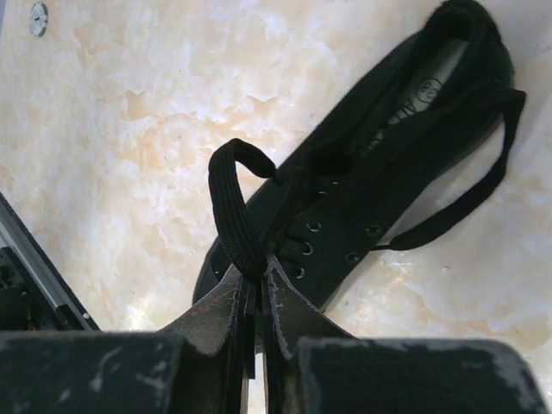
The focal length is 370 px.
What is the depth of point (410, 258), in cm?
22.2
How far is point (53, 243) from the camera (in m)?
0.466
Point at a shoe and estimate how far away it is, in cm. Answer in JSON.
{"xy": [430, 111], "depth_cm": 15.3}
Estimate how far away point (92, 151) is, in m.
0.404
